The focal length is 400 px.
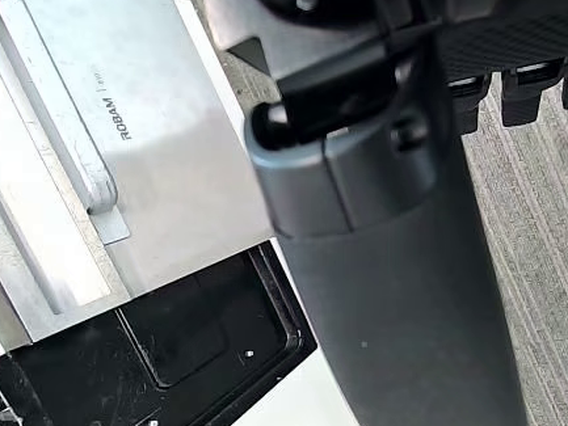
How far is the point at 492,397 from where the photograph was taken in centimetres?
5.8

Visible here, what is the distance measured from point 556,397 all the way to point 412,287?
803 mm

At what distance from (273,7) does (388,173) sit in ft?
0.078

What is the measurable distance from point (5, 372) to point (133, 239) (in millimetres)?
164

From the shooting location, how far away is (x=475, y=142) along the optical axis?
25.00 inches

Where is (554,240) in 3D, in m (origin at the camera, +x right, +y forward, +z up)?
(0.441, 0.592, -0.043)

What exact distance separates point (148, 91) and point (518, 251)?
60.7cm

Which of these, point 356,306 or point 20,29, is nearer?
point 356,306

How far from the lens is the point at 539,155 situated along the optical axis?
58.8cm

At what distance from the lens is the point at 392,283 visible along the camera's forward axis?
0.052 meters

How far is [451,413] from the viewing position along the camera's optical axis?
6.0 cm

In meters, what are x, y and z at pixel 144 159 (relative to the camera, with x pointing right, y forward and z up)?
(-0.160, 0.507, 0.061)

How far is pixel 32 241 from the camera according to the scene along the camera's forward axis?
37.5 centimetres

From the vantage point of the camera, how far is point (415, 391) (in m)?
0.059

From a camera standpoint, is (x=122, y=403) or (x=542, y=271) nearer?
(x=122, y=403)

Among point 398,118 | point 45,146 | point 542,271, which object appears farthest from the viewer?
point 542,271

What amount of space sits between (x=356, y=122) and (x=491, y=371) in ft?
0.144

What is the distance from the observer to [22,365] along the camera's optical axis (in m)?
0.356

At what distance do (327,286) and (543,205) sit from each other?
68.0 centimetres

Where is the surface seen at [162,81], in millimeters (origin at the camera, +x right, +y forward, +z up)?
(-155, 570, 169)

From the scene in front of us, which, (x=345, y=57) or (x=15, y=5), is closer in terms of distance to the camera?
(x=345, y=57)

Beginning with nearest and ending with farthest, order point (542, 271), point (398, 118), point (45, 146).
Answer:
1. point (398, 118)
2. point (45, 146)
3. point (542, 271)

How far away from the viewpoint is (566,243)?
58.4 centimetres
